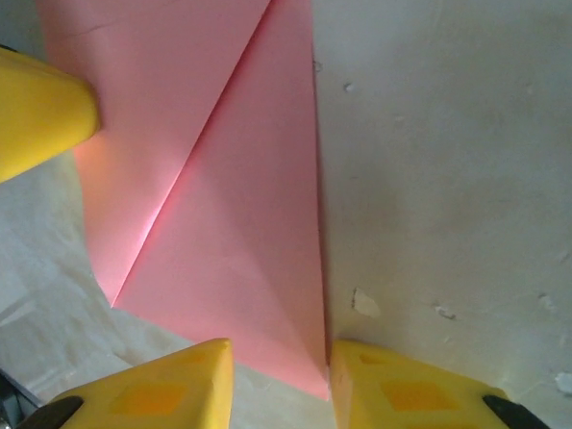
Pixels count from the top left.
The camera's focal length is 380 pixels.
please estimate depth for point (x=73, y=142) Approximately 110 mm
please estimate depth for point (x=359, y=164) Approximately 75 mm
please estimate depth for point (x=54, y=108) Approximately 102 mm
please estimate depth for point (x=481, y=232) Approximately 66 mm
please estimate depth for point (x=88, y=158) Approximately 127 mm
